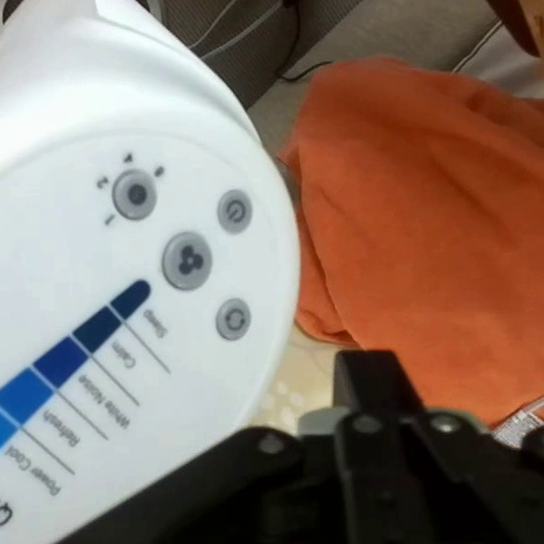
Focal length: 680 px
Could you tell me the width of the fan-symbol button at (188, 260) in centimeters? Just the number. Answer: 1.4
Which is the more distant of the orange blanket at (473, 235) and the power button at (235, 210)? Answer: orange blanket
